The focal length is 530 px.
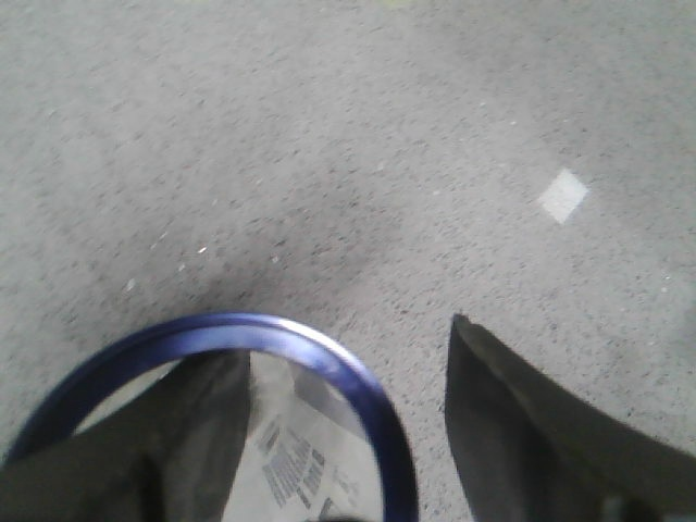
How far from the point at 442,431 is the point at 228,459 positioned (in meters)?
0.247

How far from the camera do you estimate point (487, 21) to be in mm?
444

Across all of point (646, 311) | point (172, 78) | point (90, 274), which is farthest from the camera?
point (646, 311)

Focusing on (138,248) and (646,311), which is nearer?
(138,248)

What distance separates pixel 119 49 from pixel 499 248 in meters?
0.290

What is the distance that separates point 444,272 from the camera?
1.187 feet

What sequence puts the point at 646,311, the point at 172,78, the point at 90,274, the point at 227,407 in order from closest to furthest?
the point at 227,407, the point at 90,274, the point at 172,78, the point at 646,311

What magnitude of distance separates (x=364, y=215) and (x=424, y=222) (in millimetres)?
43

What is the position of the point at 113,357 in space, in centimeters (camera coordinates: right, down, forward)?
(-5.0, 2.6, 11.4)

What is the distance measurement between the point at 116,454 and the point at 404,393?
0.902 feet

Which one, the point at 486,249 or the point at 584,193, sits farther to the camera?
the point at 584,193

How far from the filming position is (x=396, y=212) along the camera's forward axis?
0.367 metres

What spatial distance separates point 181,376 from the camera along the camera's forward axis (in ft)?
0.314

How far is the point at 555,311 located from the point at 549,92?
18.1 centimetres

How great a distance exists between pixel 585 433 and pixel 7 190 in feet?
1.084

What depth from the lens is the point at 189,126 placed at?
0.347 metres

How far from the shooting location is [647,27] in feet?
1.618

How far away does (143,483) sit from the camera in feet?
0.226

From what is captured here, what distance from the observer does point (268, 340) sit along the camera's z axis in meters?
0.119

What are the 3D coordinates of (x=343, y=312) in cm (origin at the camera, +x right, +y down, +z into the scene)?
(-0.4, 4.8, 33.5)

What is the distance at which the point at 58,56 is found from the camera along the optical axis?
34.0 cm

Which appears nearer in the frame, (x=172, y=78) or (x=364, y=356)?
(x=364, y=356)

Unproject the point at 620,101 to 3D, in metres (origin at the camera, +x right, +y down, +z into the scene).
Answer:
(0.229, -0.114, 0.454)
